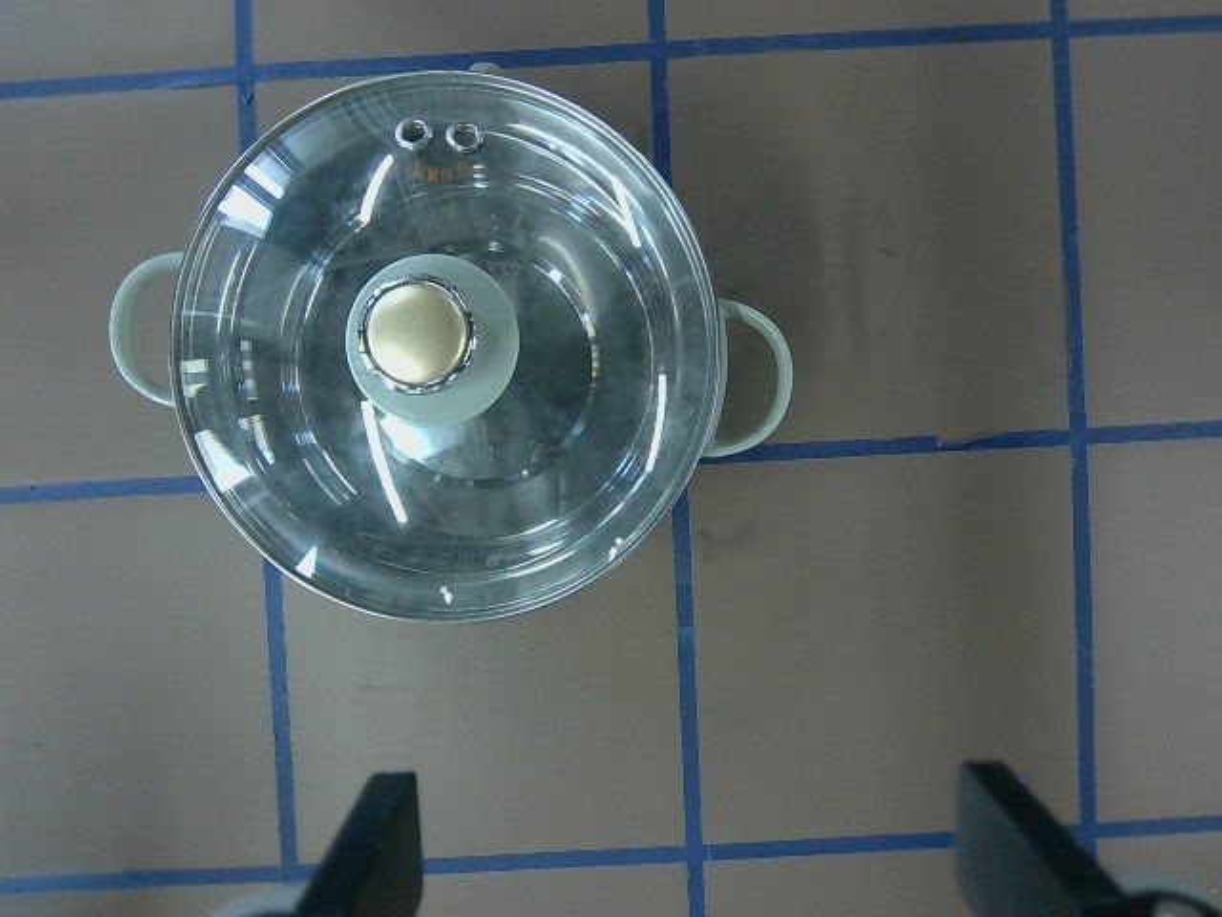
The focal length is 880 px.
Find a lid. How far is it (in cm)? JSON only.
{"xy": [451, 344], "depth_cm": 32.5}
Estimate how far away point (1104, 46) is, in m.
0.511
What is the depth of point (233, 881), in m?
0.531
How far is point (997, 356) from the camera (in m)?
0.518
